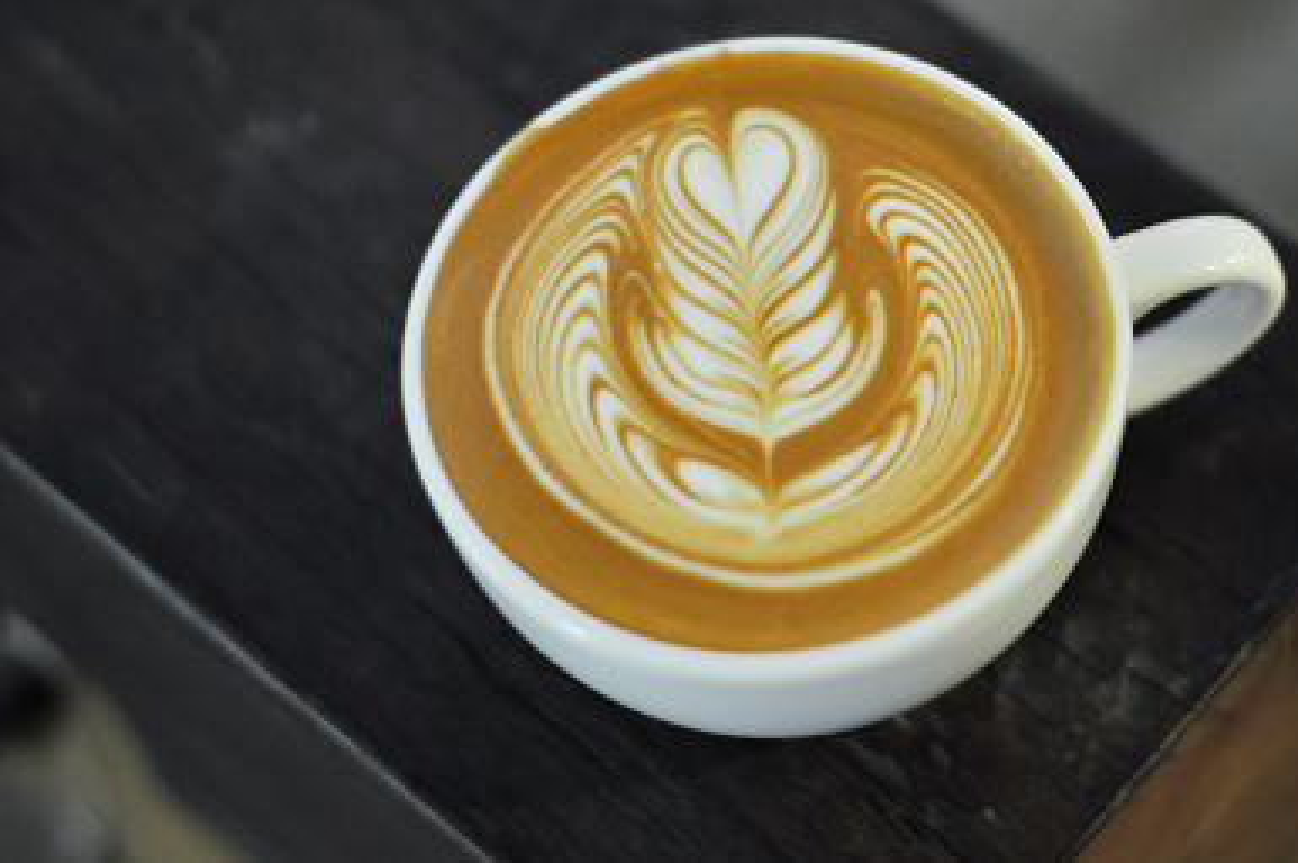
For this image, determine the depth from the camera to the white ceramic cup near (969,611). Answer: 51.2 cm
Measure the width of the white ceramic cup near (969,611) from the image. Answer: 10.3 cm
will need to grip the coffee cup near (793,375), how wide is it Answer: 10.7 cm
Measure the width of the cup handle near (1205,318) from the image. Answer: 2.7 cm
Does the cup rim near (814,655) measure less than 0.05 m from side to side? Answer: No
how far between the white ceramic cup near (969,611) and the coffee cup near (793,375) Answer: 5.0 cm
